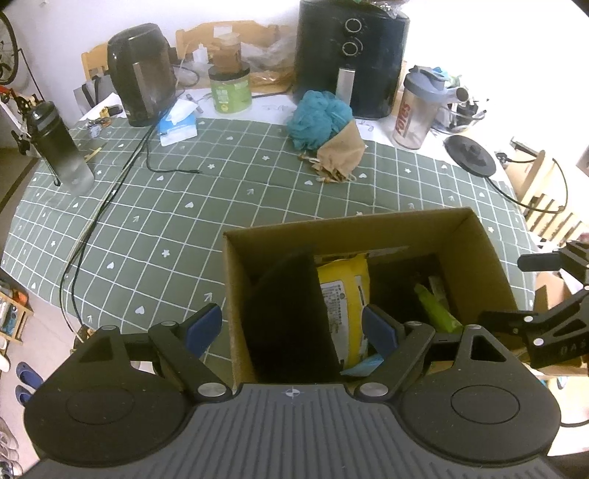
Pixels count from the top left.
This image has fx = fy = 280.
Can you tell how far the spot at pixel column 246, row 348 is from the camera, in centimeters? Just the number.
20
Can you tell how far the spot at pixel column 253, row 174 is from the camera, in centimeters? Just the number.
47
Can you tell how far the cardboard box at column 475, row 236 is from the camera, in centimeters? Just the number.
24
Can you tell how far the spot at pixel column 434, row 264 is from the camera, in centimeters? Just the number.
31
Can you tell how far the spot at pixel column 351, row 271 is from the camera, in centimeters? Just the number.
25
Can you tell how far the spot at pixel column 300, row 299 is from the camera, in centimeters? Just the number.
20
